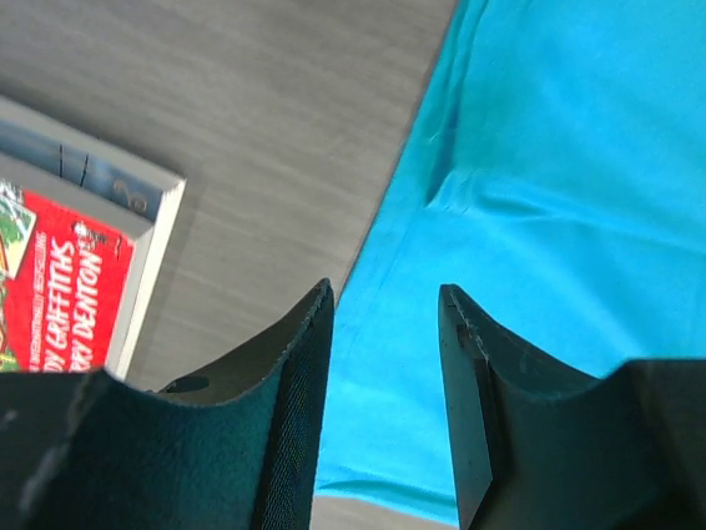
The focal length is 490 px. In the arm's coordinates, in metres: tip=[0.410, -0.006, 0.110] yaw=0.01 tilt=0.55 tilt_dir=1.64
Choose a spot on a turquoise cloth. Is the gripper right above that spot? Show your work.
Turquoise cloth: at (596, 175)
Going straight down, the gripper lands at: (397, 208)
Error right in the picture ~ 0.092 m
Error up in the picture ~ 0.019 m
Picture right, in the arm's axes = (cos(yaw), sin(yaw)) = (cos(0.01), sin(0.01)) = (1.000, 0.010)
Picture up, in the arm's axes = (-sin(yaw), cos(yaw)) = (-0.010, 1.000)
Move = error right * picture right + error up * picture up = 0.092 * (1.000, 0.010) + 0.019 * (-0.010, 1.000) = (0.092, 0.020) m
New position = tip + move = (0.410, -0.006) + (0.092, 0.020) = (0.502, 0.014) m
Length of the move = sqrt(0.092**2 + 0.020**2) = 0.094 m
Lined up (within 0.02 m)? 0.094 >= 0.02, so no
